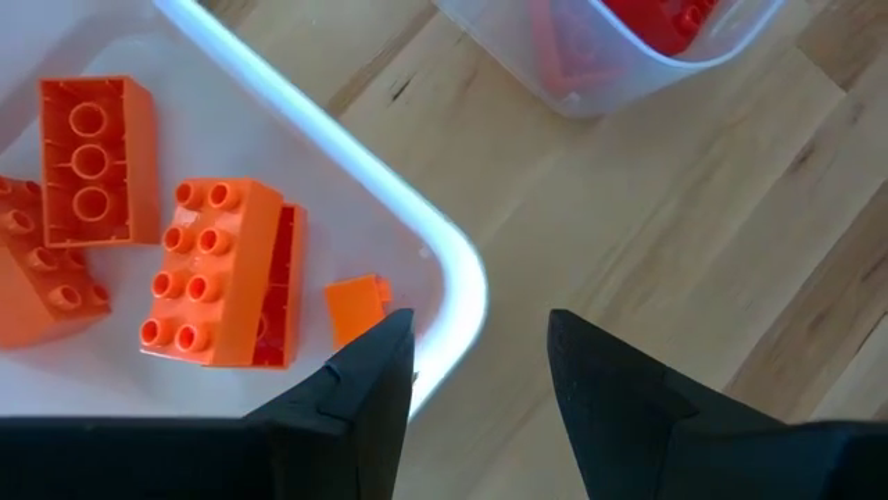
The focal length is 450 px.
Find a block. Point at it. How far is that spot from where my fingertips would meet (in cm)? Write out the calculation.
Where the fingertips would meet: at (488, 332), depth ≈ 11.0 cm
Block: at (97, 110), depth ≈ 17.2 cm
Forward = object depth - fingertip depth = 17.2 - 11.0 = 6.2 cm
Right of the fingertips ≈ -14.5 cm
Down from the fingertips ≈ -7.4 cm
Straight-line distance = √(forward² + right² + down²) = √(6.2² + (-14.5)² + (-7.4)²) = 17.4 cm
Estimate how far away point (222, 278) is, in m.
0.150
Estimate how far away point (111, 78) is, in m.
0.170
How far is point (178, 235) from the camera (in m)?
0.160
